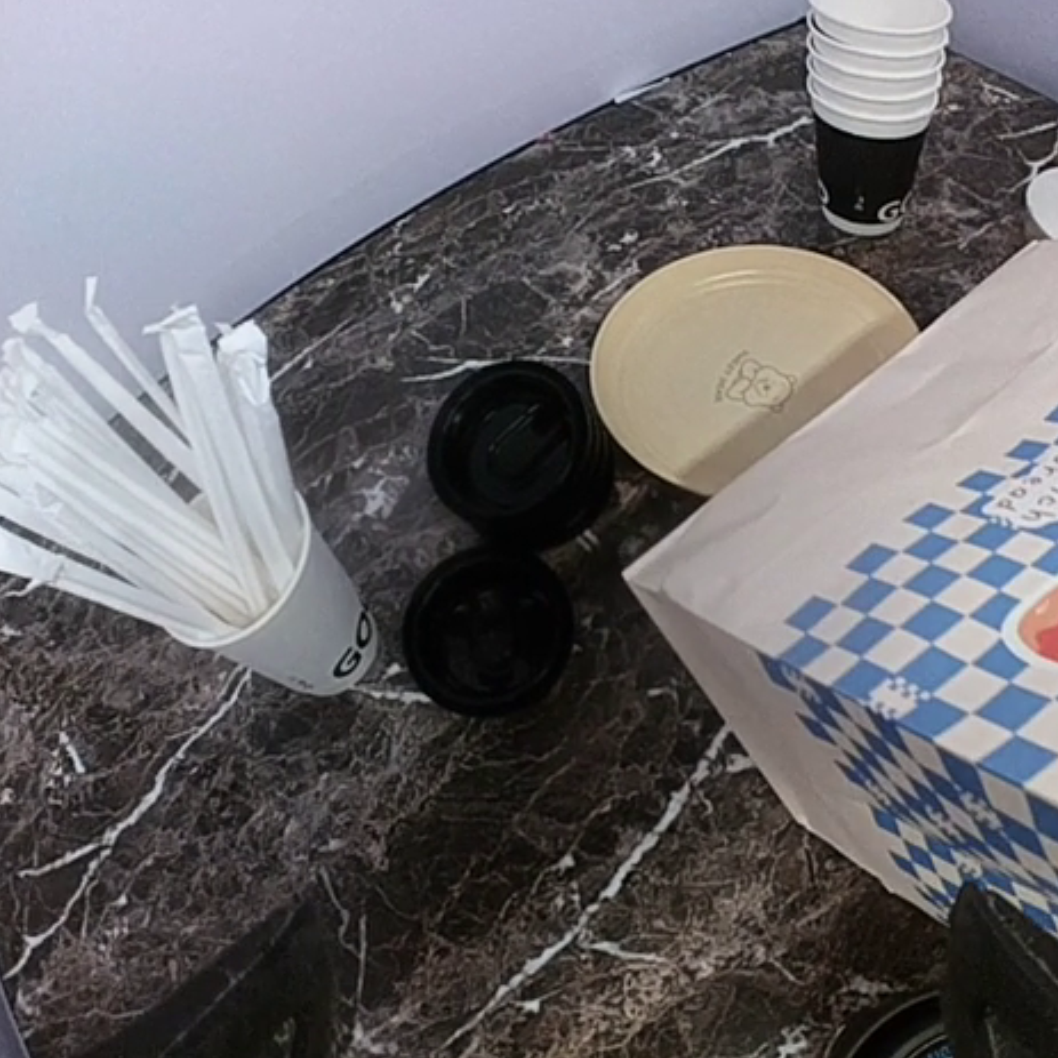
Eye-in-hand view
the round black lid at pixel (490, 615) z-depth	40 cm.
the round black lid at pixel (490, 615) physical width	9 cm.
